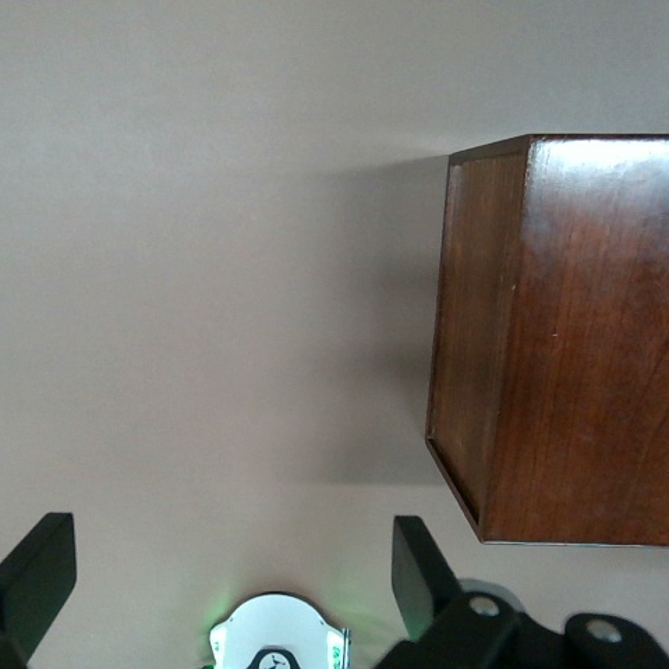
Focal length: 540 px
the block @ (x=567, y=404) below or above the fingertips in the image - above
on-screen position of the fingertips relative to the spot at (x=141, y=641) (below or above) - above
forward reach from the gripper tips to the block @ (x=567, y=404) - 279mm
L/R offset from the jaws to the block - 258mm to the right
